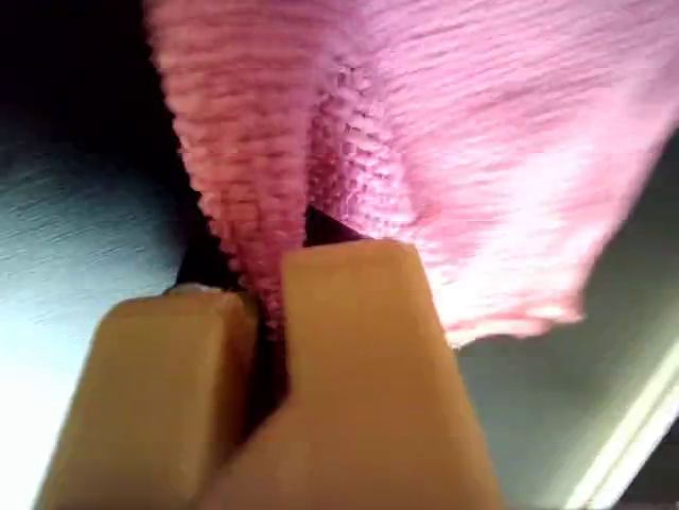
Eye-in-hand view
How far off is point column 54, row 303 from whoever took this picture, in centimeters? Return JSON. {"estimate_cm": 15.3}
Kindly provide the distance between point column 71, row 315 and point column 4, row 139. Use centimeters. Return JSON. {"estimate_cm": 5.3}
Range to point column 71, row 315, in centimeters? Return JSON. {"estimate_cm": 15.7}
